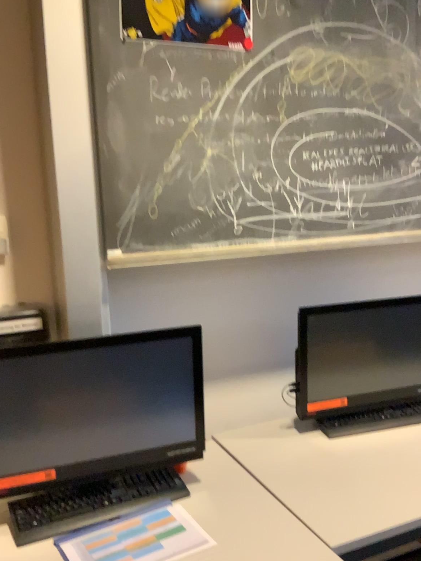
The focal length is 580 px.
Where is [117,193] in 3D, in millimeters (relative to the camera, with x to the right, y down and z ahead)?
(-274, -257, 1712)

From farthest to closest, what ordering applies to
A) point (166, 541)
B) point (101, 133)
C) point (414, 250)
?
point (414, 250)
point (101, 133)
point (166, 541)

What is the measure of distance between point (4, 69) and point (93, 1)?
36cm

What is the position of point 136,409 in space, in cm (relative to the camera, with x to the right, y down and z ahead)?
(-20, 35, 157)

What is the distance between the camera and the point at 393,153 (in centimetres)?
209

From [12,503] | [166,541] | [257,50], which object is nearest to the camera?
[166,541]

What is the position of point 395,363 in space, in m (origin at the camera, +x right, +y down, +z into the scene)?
(0.66, 0.29, 2.04)

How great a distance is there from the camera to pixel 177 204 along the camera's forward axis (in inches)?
70.7

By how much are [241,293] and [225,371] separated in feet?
1.01

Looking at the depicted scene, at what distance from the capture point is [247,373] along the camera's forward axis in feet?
7.44

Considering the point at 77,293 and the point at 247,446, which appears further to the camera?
the point at 247,446

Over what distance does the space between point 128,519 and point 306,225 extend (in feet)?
3.57

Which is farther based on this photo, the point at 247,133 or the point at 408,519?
the point at 247,133

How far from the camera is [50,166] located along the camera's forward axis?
5.51 ft

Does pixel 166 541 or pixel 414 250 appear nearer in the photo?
pixel 166 541

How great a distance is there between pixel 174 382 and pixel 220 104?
868 mm

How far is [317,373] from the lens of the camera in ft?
6.40

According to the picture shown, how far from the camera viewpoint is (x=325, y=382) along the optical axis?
6.46ft

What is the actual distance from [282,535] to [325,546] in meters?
0.11

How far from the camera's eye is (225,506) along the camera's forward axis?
5.04ft

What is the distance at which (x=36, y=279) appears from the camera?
6.19 feet

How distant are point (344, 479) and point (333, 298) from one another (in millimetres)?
883

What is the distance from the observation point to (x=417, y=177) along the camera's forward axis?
7.08 ft
